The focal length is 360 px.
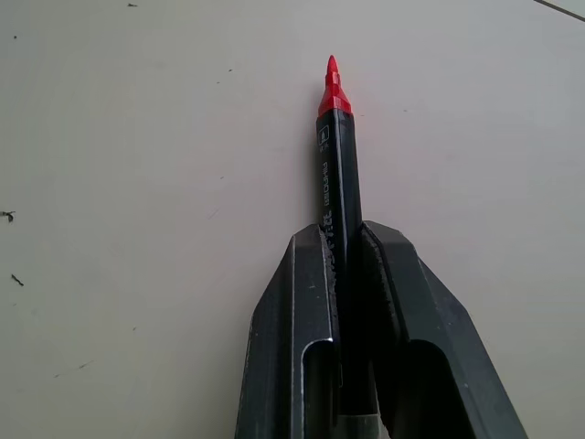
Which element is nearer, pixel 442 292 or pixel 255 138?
pixel 442 292

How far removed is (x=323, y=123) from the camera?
0.107 metres

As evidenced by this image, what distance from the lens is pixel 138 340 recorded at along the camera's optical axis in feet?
0.309

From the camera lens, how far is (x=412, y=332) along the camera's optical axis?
0.197ft

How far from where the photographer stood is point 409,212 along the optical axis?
112mm

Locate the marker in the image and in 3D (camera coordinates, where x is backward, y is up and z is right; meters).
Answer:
(336, 170), at (-0.100, 0.014, 0.014)

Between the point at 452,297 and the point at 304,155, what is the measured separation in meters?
0.067

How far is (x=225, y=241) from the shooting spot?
0.348 ft

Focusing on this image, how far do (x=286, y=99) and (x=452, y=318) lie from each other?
0.090m

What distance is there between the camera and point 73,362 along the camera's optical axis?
3.65 inches

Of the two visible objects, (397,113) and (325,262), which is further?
(397,113)

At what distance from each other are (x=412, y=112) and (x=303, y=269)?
0.265ft

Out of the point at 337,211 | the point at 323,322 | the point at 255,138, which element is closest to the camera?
the point at 323,322

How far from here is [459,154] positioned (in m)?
0.117

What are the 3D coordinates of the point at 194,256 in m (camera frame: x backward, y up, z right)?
(-0.104, -0.011, -0.027)

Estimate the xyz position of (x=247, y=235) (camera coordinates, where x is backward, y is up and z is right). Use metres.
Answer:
(-0.107, -0.005, -0.012)

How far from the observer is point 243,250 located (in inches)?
4.16

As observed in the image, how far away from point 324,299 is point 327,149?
0.171ft
